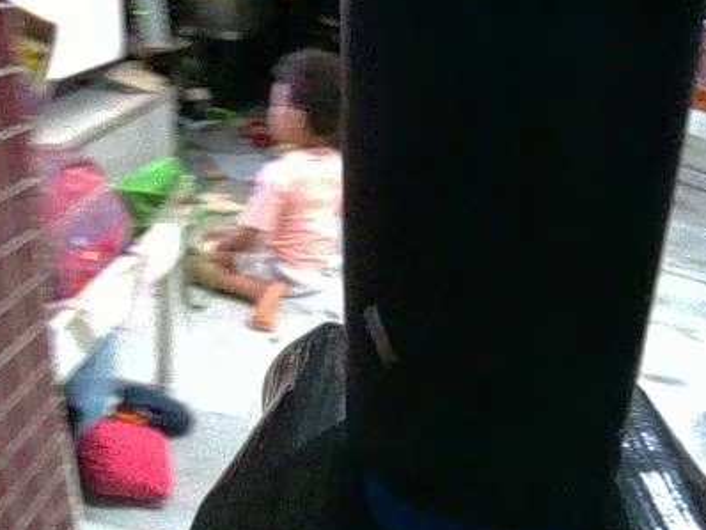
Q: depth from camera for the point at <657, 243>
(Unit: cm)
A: 6.1cm
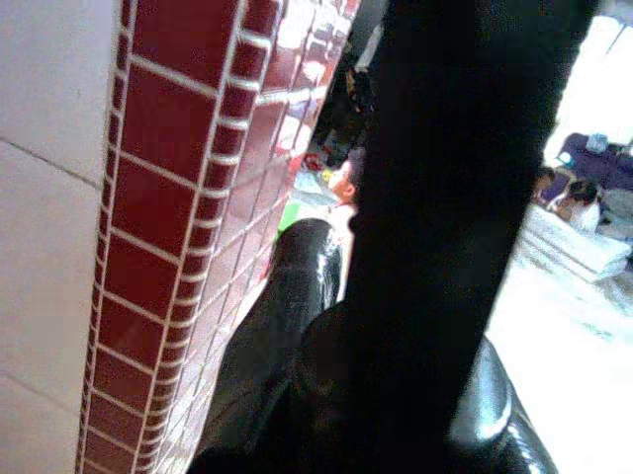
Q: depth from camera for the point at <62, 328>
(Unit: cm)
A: 32.2cm
